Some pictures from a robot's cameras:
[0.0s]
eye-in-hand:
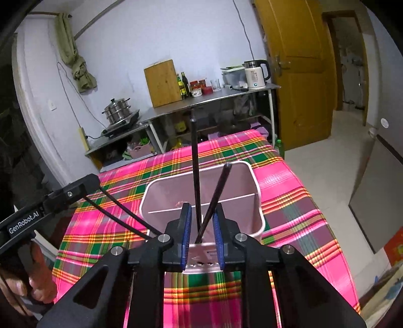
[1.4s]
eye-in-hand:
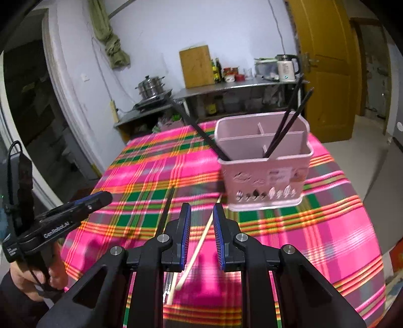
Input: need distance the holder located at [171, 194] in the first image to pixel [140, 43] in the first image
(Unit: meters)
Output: ~1.661 m
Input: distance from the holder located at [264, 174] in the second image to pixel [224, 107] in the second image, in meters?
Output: My estimate is 1.454 m.
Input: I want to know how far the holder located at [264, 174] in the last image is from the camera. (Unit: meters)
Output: 0.217 m from the camera.
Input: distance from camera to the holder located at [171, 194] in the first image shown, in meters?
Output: The depth is 0.241 m.
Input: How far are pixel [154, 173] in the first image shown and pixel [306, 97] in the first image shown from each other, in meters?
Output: 1.549 m or so.
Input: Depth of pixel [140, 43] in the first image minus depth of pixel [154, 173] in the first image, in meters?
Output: About 0.585 m further away.
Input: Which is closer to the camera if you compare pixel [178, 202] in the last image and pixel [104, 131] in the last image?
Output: Going with pixel [178, 202] in the last image.
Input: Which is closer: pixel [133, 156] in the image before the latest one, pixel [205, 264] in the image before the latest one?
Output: Should be pixel [205, 264] in the image before the latest one.
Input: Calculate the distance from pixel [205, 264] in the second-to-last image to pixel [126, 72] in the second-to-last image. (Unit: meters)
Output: They're about 1.748 m apart.
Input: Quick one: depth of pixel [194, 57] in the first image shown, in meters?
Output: Around 1.241 m.
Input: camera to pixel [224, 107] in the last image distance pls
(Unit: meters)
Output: Maybe 1.505 m.
